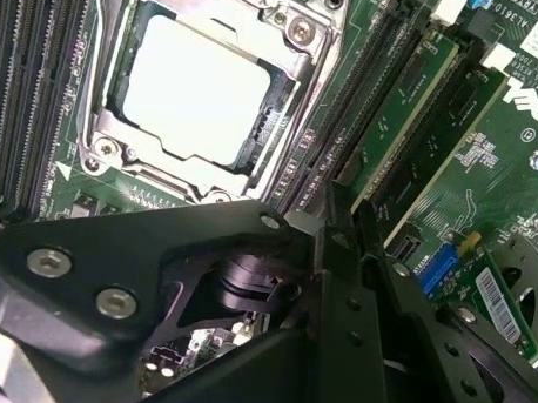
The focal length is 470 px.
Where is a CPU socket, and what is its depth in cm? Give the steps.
Pixel: (215, 65)
Edge pixels: (95, 55), (315, 104)
Size in the image = sqrt((315 - 95)^2 + (104 - 55)^2) = 225 px
True size ≈ 7.7 cm
Distance from the camera = focal length * true size / size in the image = 470 * 7.7 / 225 = 16.1 cm
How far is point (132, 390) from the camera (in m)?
0.07
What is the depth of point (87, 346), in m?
0.07
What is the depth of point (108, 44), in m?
0.15
